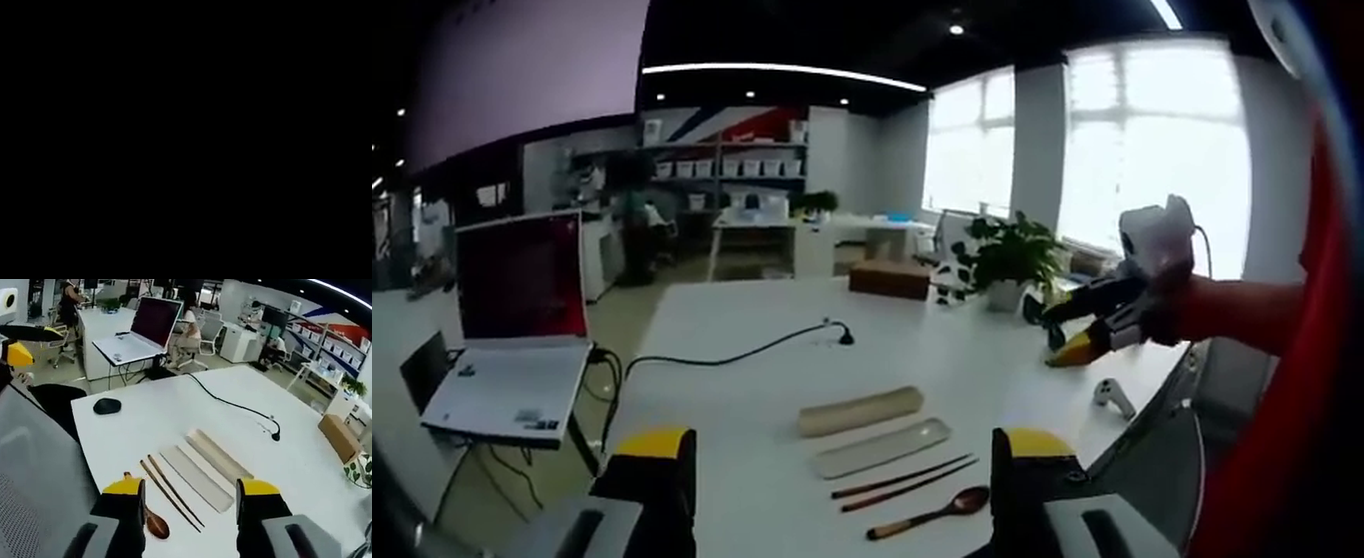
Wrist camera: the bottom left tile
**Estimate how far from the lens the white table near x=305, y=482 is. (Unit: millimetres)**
449 millimetres.

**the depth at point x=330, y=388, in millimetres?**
Approximately 3551 millimetres.

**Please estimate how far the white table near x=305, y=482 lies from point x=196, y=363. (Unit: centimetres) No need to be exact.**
Estimated: 264 centimetres.

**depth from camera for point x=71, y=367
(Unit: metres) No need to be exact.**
Its depth is about 2.21 metres.

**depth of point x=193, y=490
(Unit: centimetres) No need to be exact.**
It's 39 centimetres away.

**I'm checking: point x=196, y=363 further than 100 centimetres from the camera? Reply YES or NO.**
YES

